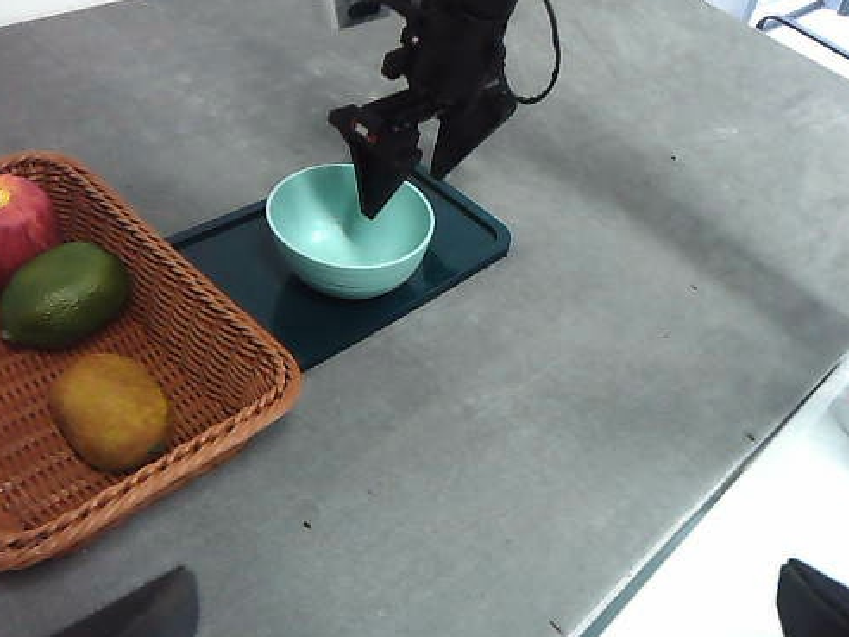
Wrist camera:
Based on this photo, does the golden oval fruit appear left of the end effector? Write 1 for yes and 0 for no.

1

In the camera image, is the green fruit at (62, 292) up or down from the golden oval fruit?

Up.

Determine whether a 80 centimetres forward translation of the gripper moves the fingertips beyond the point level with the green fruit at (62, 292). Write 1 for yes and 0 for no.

1

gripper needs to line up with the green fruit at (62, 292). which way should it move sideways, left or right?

Left.

